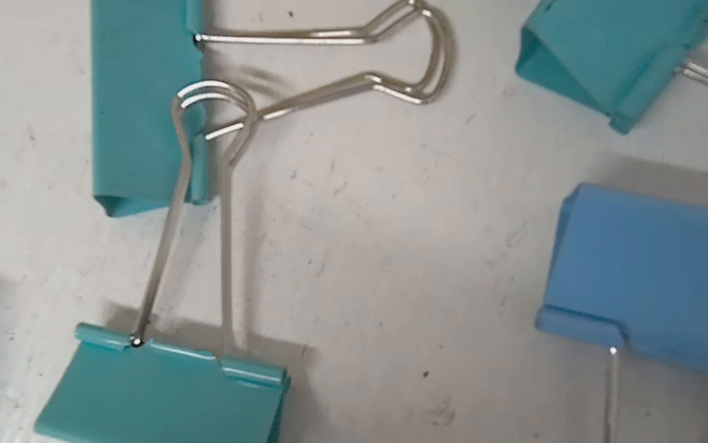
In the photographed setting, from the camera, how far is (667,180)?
0.127 m

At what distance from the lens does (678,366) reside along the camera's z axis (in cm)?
12.2

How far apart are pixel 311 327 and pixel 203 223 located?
0.106 feet

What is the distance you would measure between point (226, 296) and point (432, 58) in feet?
0.204

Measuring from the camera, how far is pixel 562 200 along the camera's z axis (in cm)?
12.9

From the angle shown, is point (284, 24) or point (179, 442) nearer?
point (179, 442)

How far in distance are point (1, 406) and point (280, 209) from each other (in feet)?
0.268

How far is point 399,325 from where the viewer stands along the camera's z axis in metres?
0.128

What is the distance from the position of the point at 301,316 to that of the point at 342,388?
0.053 ft

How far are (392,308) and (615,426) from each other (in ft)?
0.143

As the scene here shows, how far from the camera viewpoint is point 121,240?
136mm

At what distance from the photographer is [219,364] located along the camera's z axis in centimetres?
12.4

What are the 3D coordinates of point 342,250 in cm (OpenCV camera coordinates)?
(-0.3, 0.6, 13.1)

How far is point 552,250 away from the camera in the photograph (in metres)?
0.127

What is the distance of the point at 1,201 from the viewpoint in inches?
5.58

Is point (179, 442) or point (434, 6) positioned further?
point (434, 6)

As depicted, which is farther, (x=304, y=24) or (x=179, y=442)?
(x=304, y=24)

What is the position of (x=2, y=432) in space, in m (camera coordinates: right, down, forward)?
(-0.084, 0.048, 0.132)

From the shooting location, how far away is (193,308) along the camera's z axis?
132mm

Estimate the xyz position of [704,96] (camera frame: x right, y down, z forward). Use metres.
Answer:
(0.061, -0.020, 0.129)

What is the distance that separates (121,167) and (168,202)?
0.040ft
